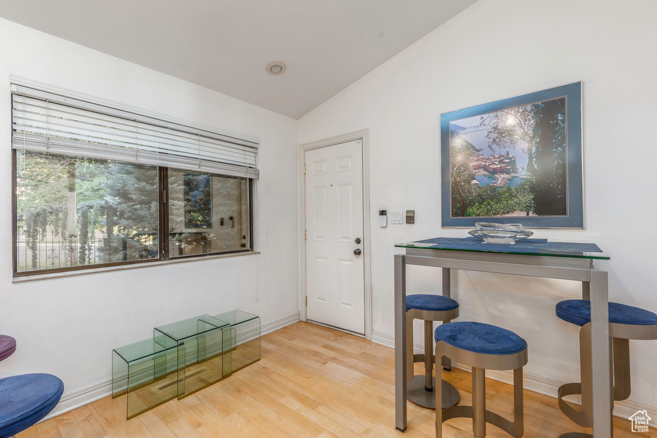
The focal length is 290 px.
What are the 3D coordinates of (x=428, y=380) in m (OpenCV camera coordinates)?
(0.73, 1.18, 2.14)

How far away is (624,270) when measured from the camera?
6.05ft

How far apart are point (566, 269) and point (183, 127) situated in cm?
290

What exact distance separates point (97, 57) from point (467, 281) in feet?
10.9

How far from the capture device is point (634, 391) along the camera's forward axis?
1832 mm

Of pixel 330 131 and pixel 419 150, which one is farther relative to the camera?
pixel 330 131

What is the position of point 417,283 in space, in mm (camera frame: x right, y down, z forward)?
(817, 596, 2701)

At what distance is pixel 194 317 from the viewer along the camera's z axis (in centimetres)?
261

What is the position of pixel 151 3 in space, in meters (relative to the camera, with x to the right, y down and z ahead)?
(-1.13, -1.38, 1.88)

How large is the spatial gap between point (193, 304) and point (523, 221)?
2808mm

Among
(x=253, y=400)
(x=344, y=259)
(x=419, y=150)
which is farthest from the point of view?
(x=344, y=259)

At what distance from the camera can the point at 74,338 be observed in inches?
78.8

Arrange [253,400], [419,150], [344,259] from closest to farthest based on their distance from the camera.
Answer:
1. [253,400]
2. [419,150]
3. [344,259]

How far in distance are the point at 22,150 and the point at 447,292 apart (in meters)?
3.16

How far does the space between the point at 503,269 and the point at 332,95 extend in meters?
2.61

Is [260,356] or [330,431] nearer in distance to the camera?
[330,431]

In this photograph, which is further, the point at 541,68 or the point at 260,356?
the point at 260,356

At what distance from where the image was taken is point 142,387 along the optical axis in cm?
213

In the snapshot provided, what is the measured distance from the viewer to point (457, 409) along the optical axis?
5.67ft

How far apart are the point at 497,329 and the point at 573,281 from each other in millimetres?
928

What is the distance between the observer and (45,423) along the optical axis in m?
1.84

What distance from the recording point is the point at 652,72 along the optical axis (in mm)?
1773

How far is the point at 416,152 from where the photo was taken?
2693 mm
